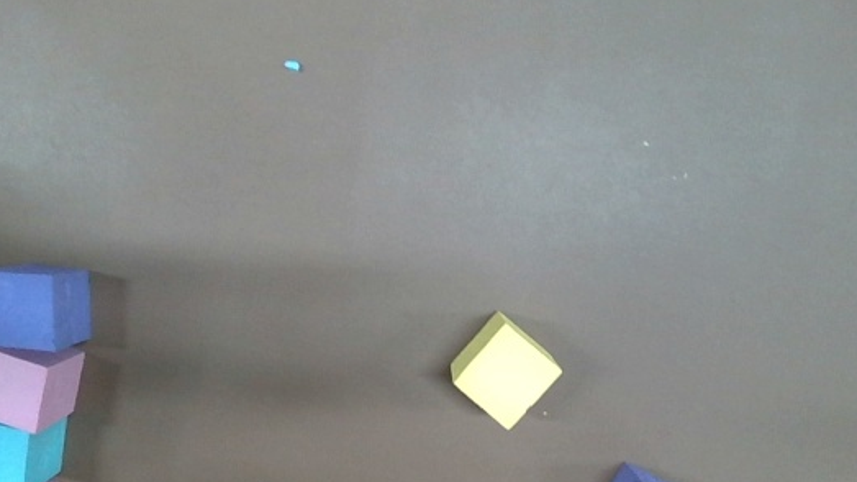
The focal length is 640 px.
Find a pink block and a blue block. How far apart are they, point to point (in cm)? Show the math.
Pink block: pixel (22, 389), depth ≈ 51.1 cm
Blue block: pixel (36, 304), depth ≈ 49.7 cm
Gap in the image plane ≈ 7.1 cm
Depth gap = 51.1 − 49.7 = 1.4 cm
Distance = √(gap in the image plane² + depth gap²) = √(7.1² + 1.4²) = 7.2 cm
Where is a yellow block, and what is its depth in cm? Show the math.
Pixel: (503, 369)
Edge pixels: (476, 402), (532, 339)
Size in pixels = √((532 − 476)² + (402 − 339)²) = 84 px
Real size ≈ 6.4 cm
Depth = focal length × real size ÷ size in pixels = 640 × 6.4 ÷ 84 = 48.8 cm
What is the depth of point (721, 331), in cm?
52.8
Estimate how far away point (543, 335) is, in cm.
53.8
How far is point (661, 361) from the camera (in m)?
0.536
